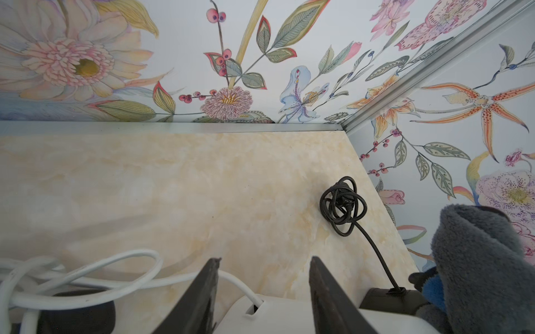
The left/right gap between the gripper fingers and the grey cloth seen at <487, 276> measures 13 cm right.
